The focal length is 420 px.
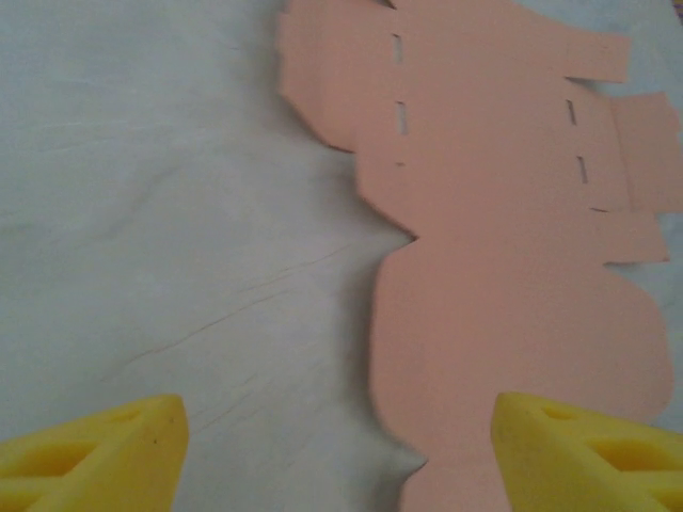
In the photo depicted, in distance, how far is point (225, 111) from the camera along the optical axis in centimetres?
18.2

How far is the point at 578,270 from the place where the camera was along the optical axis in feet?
0.836

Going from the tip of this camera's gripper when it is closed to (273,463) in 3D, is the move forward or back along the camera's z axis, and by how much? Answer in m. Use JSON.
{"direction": "forward", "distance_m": 0.061}

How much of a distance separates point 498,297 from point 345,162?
0.107 m

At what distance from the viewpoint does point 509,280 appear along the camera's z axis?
22.8 cm

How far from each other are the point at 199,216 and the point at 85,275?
4.5 centimetres

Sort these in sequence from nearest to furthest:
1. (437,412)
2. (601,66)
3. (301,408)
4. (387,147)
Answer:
(301,408), (437,412), (387,147), (601,66)

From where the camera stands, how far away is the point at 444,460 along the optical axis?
184 millimetres

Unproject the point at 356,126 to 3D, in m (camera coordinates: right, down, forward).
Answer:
(0.011, -0.066, 0.210)

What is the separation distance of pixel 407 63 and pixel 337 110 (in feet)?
0.204

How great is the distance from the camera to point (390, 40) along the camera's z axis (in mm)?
236

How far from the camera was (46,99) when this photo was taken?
0.153 meters

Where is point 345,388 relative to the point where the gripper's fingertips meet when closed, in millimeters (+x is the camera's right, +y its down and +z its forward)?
(3, 19, 80)

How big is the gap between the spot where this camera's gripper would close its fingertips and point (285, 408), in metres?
0.075

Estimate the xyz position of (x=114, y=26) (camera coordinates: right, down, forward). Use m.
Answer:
(-0.091, -0.095, 0.171)

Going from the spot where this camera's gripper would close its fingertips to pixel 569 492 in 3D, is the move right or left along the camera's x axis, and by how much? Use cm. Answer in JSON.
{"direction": "right", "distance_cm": 3.6}

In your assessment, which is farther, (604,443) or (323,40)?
(323,40)

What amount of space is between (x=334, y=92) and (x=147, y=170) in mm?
100

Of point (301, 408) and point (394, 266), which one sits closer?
point (301, 408)

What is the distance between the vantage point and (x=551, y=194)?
0.262 meters

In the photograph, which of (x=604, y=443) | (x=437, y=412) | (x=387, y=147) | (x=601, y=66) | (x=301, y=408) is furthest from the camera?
(x=601, y=66)

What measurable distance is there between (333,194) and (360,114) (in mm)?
49

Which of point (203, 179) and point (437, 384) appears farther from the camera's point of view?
point (437, 384)

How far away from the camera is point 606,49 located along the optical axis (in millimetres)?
306

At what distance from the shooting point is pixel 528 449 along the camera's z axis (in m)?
0.077

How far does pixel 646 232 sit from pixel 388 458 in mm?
242

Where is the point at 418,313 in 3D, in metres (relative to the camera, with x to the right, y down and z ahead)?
(0.039, 0.026, 0.198)
